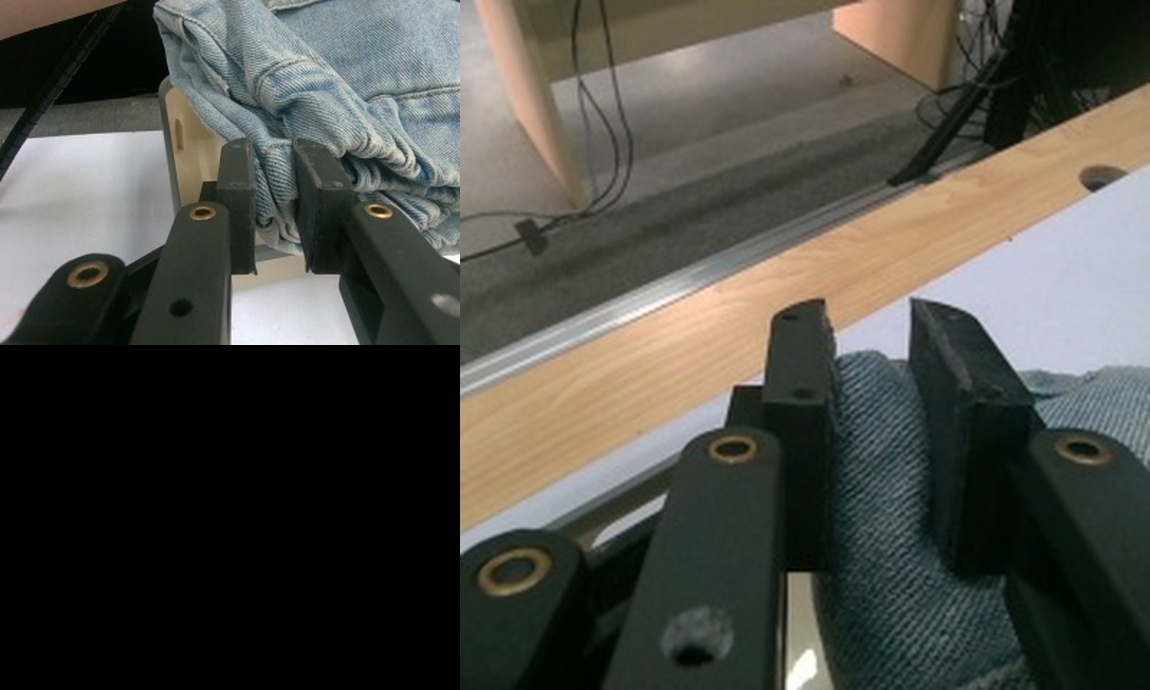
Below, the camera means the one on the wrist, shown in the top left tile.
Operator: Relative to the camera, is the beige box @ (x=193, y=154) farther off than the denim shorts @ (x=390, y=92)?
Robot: Yes
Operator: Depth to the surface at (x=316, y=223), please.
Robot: 8 cm from the camera.
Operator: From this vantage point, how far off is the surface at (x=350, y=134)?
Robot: Maybe 10 cm.
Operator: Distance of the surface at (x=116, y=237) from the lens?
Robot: It's about 28 cm away.
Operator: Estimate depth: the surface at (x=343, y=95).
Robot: It's 11 cm away.
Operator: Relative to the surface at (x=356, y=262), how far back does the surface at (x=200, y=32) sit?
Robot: That's about 5 cm.
